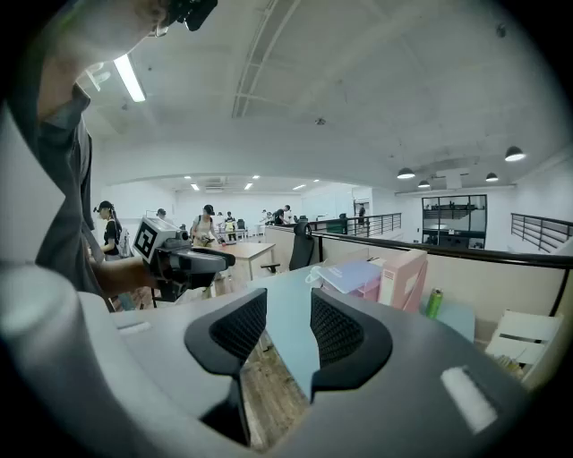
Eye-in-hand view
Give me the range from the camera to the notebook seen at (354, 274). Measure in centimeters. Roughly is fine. 48 centimeters
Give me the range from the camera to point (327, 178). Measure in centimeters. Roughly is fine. 356 centimeters
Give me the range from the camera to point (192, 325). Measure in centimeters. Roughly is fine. 4 centimeters
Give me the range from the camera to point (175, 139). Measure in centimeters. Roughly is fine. 195 centimeters
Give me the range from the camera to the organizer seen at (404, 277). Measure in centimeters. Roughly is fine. 33 centimeters
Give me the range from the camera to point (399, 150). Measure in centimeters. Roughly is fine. 344 centimeters
